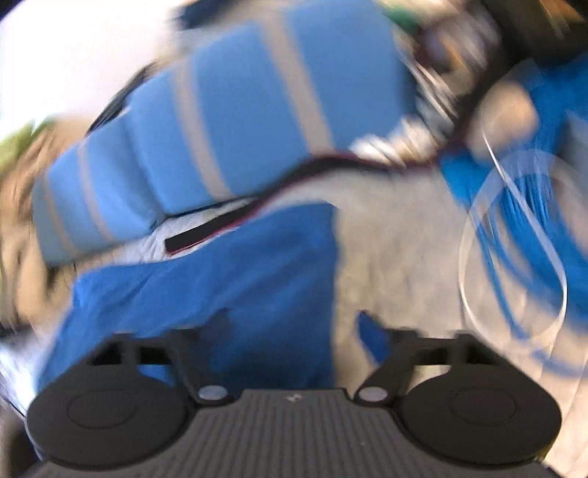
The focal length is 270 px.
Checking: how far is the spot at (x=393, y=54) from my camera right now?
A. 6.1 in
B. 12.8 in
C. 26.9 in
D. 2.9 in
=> B.
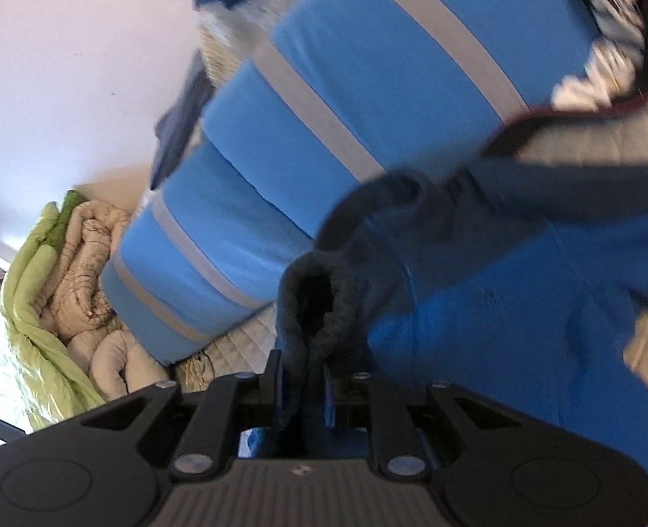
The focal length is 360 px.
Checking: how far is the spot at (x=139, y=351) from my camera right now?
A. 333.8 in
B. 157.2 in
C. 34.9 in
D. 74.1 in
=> C.
